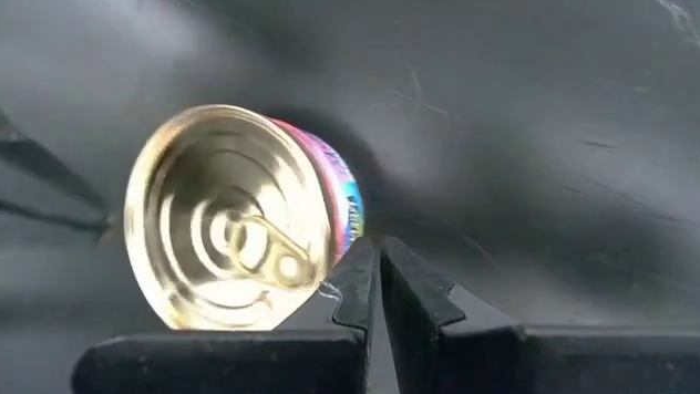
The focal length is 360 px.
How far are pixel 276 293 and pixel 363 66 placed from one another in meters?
0.10

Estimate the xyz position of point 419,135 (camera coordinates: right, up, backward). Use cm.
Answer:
(2.8, 2.5, -14.5)

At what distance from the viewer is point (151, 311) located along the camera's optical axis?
209mm

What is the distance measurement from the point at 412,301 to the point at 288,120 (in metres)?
0.12

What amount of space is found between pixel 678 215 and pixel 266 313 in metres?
0.14

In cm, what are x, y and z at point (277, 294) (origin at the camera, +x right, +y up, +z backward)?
(-2.6, -3.5, -12.8)

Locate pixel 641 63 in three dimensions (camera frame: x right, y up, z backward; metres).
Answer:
(0.095, 0.043, -0.117)

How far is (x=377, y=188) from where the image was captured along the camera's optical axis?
0.15 meters

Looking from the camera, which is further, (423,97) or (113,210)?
(113,210)

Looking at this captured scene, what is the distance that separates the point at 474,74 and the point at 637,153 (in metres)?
0.06

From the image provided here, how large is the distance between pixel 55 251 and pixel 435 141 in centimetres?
25.7

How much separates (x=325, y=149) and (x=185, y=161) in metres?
0.05

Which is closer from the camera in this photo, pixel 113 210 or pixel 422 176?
pixel 422 176

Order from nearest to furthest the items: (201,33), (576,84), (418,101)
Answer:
(576,84)
(418,101)
(201,33)

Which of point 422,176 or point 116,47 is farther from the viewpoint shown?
point 116,47

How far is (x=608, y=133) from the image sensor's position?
121mm

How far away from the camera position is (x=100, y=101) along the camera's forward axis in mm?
212

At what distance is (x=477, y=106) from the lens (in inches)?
5.35

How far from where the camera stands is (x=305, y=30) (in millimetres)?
160

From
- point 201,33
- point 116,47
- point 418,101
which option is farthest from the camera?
point 116,47

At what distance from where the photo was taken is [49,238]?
24.0 cm

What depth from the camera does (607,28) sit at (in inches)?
4.69

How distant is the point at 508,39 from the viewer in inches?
5.13
